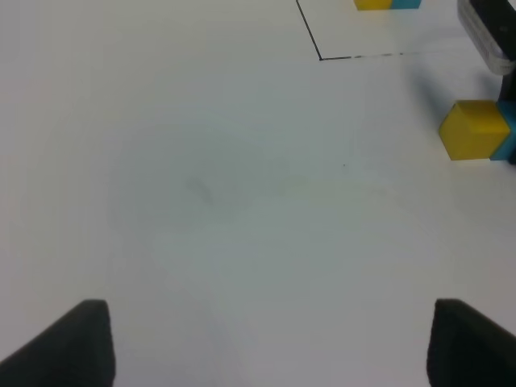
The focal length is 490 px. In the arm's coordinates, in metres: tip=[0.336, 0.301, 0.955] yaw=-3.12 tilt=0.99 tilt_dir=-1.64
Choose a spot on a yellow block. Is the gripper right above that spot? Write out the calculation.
Yellow block: pixel (473, 129)
Where the gripper would land: below the picture
Error right in the picture ~ 0.210 m
Error up in the picture ~ 0.243 m
Picture right, in the arm's axes = (cos(yaw), sin(yaw)) = (cos(-3.12), sin(-3.12)) = (-1.000, -0.022)
Picture up, in the arm's axes = (-sin(yaw), cos(yaw)) = (0.022, -1.000)
Move = error right * picture right + error up * picture up = 0.210 * (-1.000, -0.022) + 0.243 * (0.022, -1.000) = (-0.205, -0.248) m
New position = tip + move = (0.336, 0.301) + (-0.205, -0.248) = (0.131, 0.053) m
Length of the move = sqrt((-0.205)**2 + (-0.248)**2) = 0.322 m
Lined up (within 0.02 m)? 0.322 >= 0.02, so no
